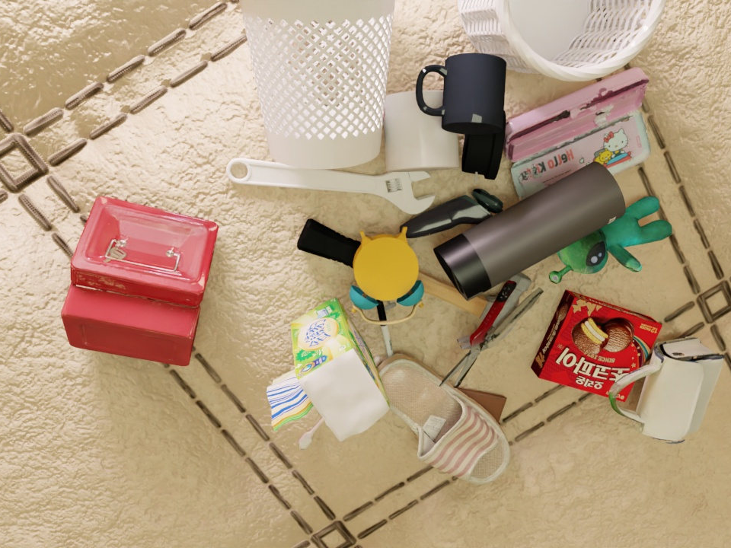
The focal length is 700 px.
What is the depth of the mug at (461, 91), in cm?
80.2
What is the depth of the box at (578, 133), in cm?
93.9
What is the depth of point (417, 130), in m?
0.83
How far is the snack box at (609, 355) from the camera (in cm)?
105.2
